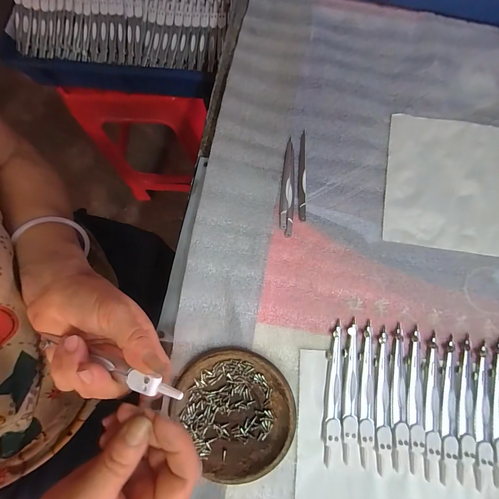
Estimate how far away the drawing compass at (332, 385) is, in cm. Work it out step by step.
Edges: (332, 330), (331, 458)
Real size: about 12.4 cm
Apparent size = sqrt((332 - 331)^2 + (458 - 330)^2) = 128 px
Focal length: about 280 px
Distance = focal length * real size / apparent size = 280 * 12.4 / 128 = 27.1 cm
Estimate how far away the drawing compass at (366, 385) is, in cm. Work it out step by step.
Edges: (367, 321), (366, 466)
Real size: about 14.0 cm
Apparent size = sqrt((367 - 366)^2 + (466 - 321)^2) = 145 px
Distance = focal length * real size / apparent size = 280 * 14.0 / 145 = 27.0 cm
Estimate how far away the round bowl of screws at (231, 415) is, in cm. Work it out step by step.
Edges: (231, 345), (231, 485)
Real size: about 13.2 cm
Apparent size = 485 - 345 = 140 px
Distance = focal length * real size / apparent size = 280 * 13.2 / 140 = 26.4 cm
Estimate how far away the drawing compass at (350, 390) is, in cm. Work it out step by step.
Edges: (350, 322), (349, 458)
Real size: about 13.2 cm
Apparent size = sqrt((350 - 349)^2 + (458 - 322)^2) = 136 px
Distance = focal length * real size / apparent size = 280 * 13.2 / 136 = 27.2 cm
